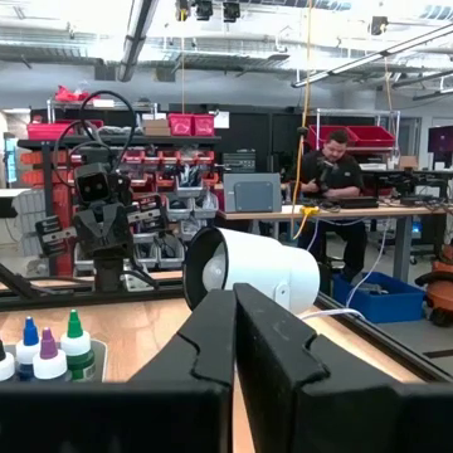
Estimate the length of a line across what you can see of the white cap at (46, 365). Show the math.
True size ~ 2.5 cm
Edge pixels: (34, 368), (66, 362)
Size in pixels = sqrt((66 - 34)**2 + (368 - 362)**2) = 33 px
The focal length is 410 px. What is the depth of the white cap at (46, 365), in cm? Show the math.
Distance = focal length * true size / size in pixels = 410 * 2.5 / 33 = 31.1 cm
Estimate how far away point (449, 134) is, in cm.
419.1
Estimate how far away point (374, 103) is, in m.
5.454
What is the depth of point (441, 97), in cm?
541.2
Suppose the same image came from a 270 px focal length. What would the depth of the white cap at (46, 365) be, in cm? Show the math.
Distance = focal length * true size / size in pixels = 270 * 2.5 / 33 = 20.5 cm
